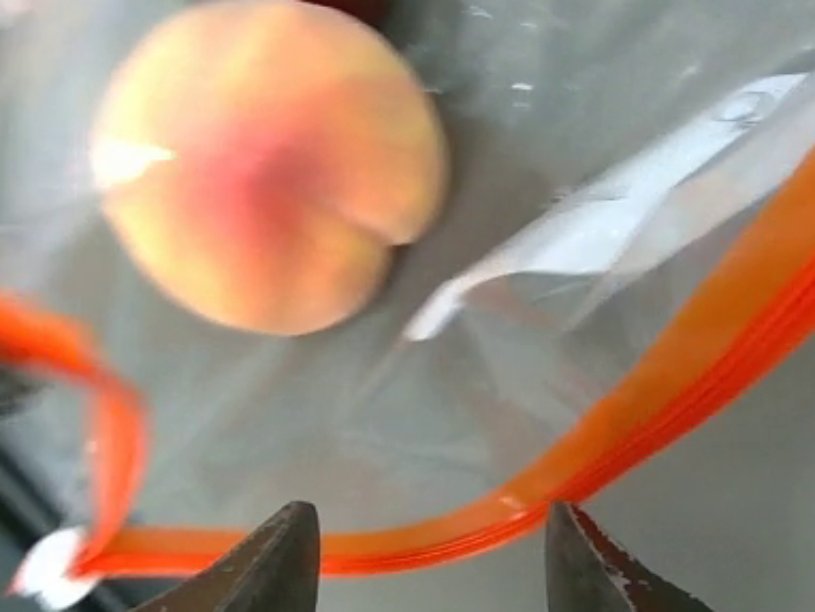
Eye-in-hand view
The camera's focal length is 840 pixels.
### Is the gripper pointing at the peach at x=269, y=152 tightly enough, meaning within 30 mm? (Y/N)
N

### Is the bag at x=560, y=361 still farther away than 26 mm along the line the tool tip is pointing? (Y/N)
Y

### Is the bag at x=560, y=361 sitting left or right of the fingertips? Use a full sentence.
The lateral correction needed for the bag at x=560, y=361 is to the right.

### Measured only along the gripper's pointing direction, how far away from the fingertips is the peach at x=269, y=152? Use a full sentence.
Along the gripper's pointing direction, the peach at x=269, y=152 lies ahead of the fingertips by 7.8 cm.

